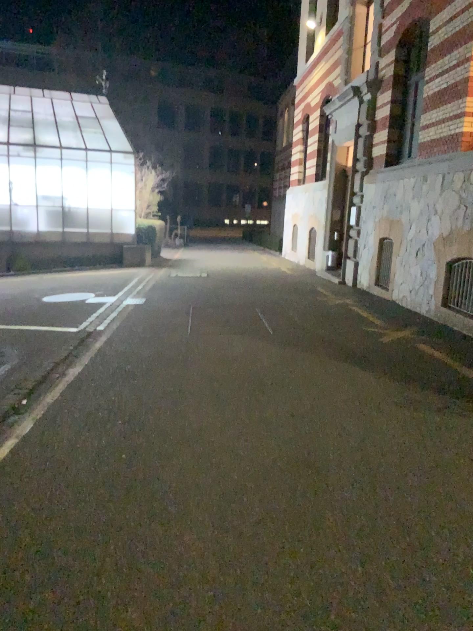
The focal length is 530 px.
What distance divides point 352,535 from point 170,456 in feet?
4.24

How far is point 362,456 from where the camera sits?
3404mm

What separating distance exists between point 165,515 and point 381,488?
1229mm

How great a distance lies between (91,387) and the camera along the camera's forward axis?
468cm

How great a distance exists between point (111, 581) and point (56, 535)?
46 centimetres

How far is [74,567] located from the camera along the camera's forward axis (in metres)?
2.27

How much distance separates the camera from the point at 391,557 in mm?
2375

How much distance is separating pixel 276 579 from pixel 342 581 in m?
0.28

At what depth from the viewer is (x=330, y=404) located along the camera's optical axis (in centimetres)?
433

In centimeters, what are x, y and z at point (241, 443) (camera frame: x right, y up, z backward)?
(4, -91, -357)

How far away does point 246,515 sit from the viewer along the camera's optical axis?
2.69 meters

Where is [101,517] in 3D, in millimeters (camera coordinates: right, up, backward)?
(-676, -1051, -2650)

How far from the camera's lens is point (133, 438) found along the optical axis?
3.62 m

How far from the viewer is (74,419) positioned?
397 cm

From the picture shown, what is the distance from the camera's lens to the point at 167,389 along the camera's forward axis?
4641mm

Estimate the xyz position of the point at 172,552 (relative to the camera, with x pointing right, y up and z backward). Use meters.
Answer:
(-0.29, -1.10, -2.38)
